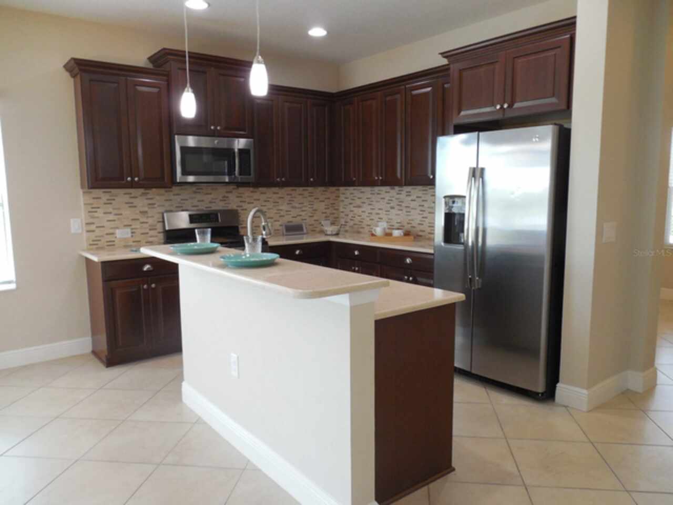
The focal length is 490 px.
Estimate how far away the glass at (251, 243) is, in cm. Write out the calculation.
Endpoints: (248, 235), (248, 254)
Actual size ≈ 10.7 cm
Apparent size = 254 − 235 = 19 px
Depth = focal length × actual size ÷ apparent size = 490 × 10.7 ÷ 19 = 275.9 cm
